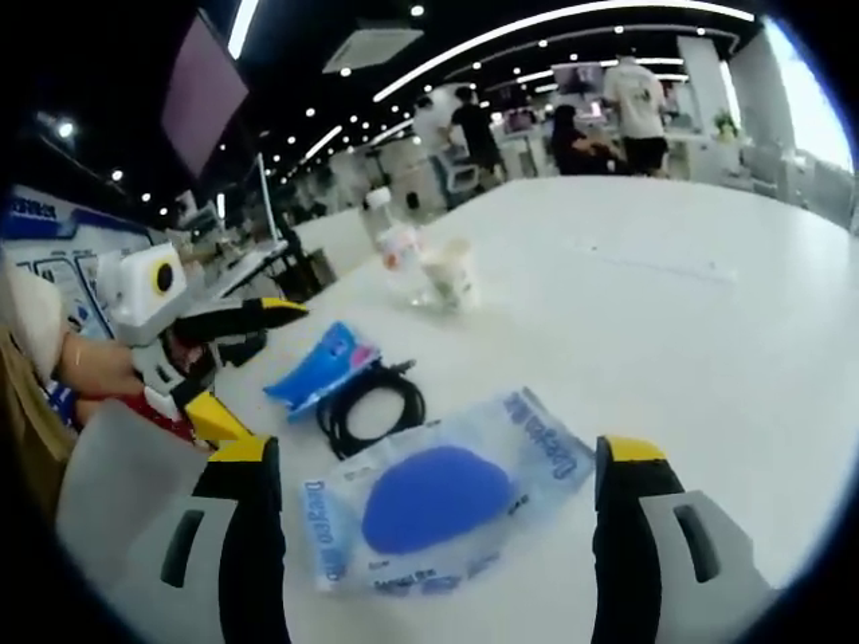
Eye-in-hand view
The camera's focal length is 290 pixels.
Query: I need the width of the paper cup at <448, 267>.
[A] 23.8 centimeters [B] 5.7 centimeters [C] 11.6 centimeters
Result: B
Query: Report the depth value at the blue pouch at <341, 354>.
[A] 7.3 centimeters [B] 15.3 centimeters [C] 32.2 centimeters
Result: C
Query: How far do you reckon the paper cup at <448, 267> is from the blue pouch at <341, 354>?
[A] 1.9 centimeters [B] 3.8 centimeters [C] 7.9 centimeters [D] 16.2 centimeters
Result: D
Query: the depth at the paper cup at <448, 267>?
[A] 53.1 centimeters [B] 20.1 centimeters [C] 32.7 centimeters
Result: C
